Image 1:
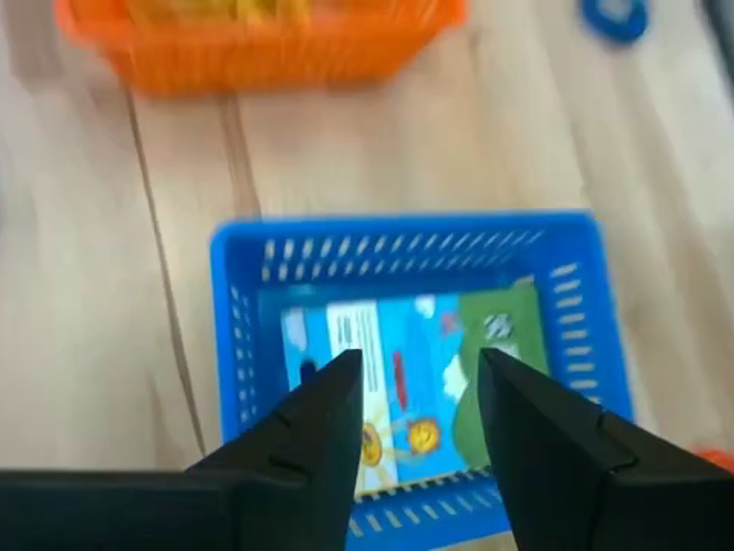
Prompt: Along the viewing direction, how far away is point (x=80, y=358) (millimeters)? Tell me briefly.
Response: The z-distance from the camera to point (x=80, y=358) is 189 millimetres.

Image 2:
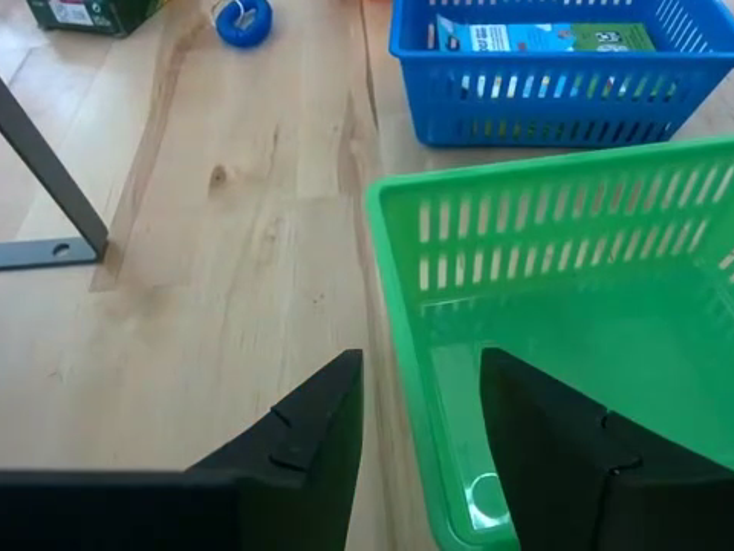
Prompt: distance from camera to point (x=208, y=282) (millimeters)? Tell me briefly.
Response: Looking through the camera, point (x=208, y=282) is about 207 millimetres away.

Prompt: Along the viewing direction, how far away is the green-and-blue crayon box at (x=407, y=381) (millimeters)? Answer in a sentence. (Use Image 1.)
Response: The green-and-blue crayon box at (x=407, y=381) appears at a camera distance of 189 millimetres.

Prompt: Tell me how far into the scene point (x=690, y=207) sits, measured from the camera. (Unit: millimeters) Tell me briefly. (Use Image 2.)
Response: Point (x=690, y=207) has a depth from the camera of 180 millimetres.

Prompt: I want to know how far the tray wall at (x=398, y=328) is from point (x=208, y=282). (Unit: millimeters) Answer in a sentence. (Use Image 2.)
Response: The direct distance between the tray wall at (x=398, y=328) and point (x=208, y=282) works out to 109 millimetres.

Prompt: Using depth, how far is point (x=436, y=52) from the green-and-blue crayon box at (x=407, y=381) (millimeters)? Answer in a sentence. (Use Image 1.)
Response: A straight line from point (x=436, y=52) to the green-and-blue crayon box at (x=407, y=381) would be 174 millimetres long.

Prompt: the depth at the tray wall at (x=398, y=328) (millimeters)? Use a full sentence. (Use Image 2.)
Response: The distance from the camera to the tray wall at (x=398, y=328) comes out to 127 millimetres.

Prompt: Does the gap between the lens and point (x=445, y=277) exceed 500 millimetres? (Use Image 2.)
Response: no

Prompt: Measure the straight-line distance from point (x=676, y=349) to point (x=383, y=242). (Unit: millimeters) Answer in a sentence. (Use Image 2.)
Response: The actual distance between point (x=676, y=349) and point (x=383, y=242) is close to 119 millimetres.

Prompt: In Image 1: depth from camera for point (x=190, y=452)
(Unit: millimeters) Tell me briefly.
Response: Point (x=190, y=452) has a depth from the camera of 192 millimetres.

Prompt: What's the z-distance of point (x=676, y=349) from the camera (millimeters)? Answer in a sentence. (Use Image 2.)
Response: Relative to the camera, point (x=676, y=349) sits at a depth of 177 millimetres.

